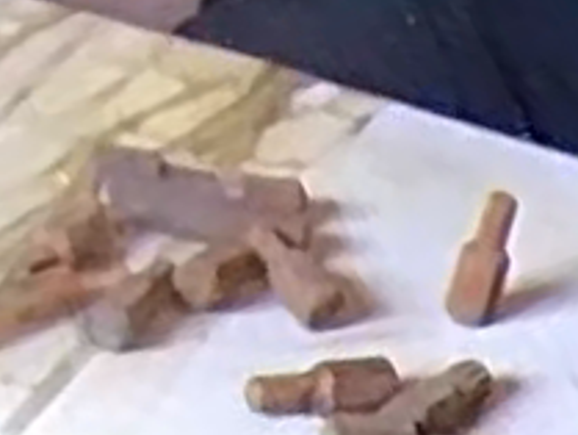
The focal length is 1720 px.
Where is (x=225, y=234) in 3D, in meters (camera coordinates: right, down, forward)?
(-0.014, 0.004, 0.383)

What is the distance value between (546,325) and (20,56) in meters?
0.162

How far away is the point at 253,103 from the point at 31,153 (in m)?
0.075

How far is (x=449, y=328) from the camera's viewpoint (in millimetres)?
376

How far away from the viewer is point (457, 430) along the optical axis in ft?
1.089

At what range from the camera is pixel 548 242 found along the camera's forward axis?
0.428 m

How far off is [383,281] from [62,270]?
80 millimetres

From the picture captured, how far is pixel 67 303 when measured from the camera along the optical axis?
34.1cm

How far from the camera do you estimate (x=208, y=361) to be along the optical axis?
0.345 meters

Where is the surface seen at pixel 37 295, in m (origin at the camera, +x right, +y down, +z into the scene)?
(-0.049, 0.015, 0.338)

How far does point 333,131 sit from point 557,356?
0.110m

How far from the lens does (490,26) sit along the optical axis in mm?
688

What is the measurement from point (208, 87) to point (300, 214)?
8.3 centimetres

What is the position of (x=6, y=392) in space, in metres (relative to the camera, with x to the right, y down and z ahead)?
(-0.052, 0.032, 0.321)

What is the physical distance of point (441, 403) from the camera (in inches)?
13.05

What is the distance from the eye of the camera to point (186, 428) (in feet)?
1.066

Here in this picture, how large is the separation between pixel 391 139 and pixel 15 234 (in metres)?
0.128

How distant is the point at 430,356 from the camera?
36.8 cm
